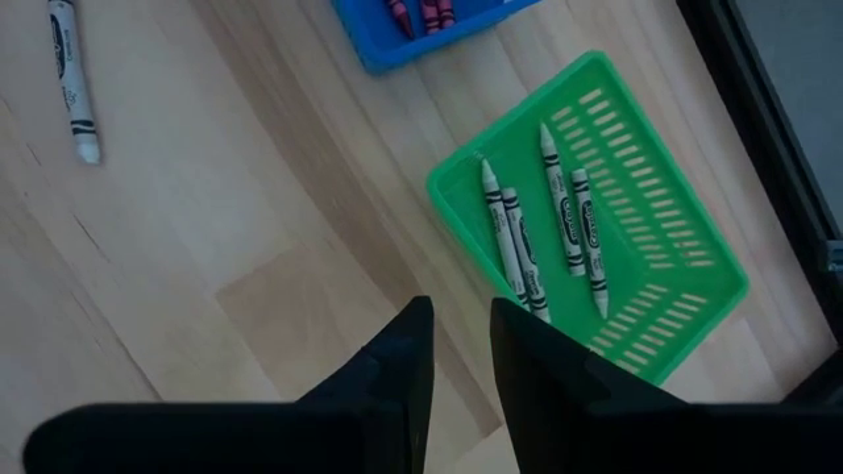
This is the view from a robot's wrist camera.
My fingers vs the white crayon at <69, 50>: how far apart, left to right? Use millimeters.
174 millimeters left
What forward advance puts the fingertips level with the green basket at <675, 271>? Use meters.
About 0.135 meters
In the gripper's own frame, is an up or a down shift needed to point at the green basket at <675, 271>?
Down
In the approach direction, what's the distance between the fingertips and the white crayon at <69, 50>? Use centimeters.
About 11.8 centimeters
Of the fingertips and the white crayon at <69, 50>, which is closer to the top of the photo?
The white crayon at <69, 50>
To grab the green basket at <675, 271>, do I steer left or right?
Right
